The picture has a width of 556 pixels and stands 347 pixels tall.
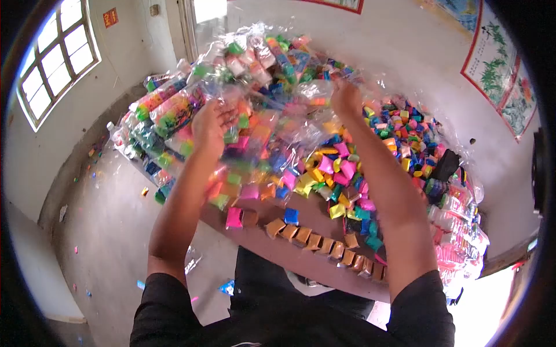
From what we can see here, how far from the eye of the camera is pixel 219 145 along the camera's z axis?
1.181ft

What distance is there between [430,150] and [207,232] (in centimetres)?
148.8

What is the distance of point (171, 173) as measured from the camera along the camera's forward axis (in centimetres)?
52.3

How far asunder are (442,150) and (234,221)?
109.1 cm

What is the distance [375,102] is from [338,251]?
2.559 ft

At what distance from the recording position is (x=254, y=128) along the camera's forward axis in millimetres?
626

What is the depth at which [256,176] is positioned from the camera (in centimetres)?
58.6

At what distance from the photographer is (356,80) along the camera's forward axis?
31.01 inches

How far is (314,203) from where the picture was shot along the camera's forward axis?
2.002 feet

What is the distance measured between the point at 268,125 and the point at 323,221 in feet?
1.30

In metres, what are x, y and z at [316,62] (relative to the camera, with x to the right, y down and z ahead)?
(0.253, -0.662, 0.899)

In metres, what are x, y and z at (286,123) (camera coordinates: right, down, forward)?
(0.048, -0.196, 0.697)

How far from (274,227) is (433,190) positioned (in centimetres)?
67.8

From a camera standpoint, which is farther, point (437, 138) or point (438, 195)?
point (437, 138)

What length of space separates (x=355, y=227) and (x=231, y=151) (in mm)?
498

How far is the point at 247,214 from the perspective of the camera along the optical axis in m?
0.57

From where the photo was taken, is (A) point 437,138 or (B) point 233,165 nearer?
(B) point 233,165

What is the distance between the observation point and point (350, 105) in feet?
1.22

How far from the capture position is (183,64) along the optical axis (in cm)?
55.7

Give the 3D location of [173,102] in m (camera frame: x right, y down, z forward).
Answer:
(-0.329, -0.229, 0.482)
